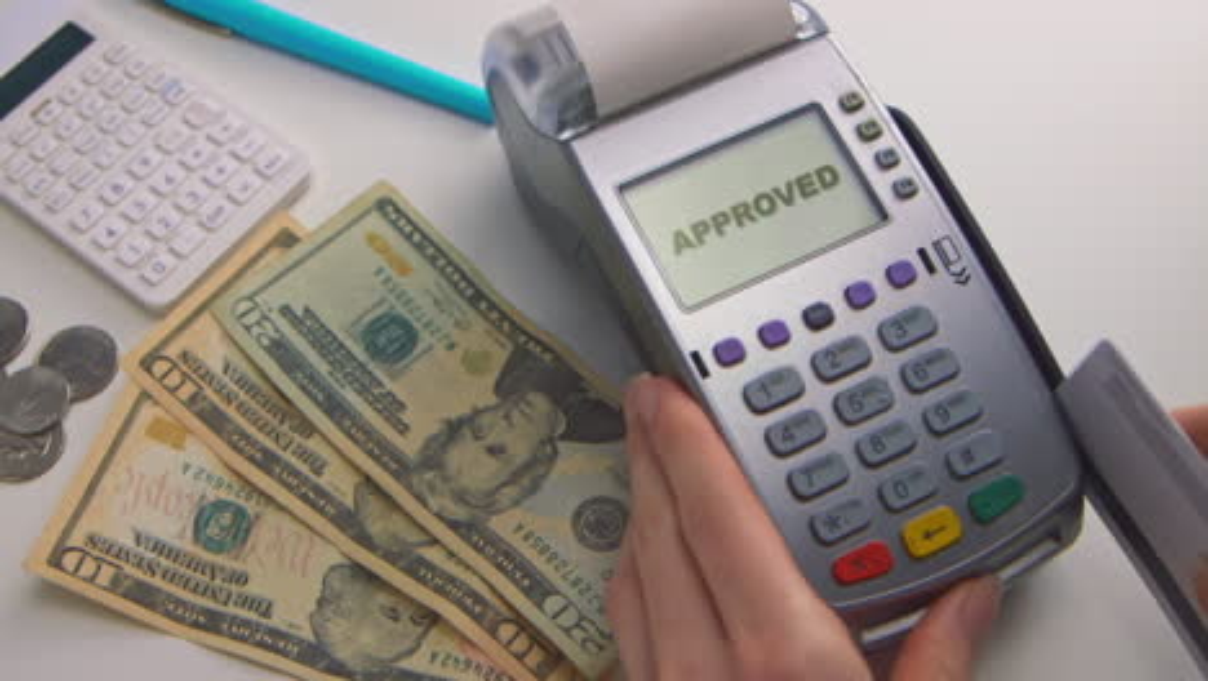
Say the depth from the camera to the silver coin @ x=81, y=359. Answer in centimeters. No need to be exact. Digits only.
53
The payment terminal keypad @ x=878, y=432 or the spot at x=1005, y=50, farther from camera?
spot at x=1005, y=50
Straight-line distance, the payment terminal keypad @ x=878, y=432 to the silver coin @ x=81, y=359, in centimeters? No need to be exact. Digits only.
25
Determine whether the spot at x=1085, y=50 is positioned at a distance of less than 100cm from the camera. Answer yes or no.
yes
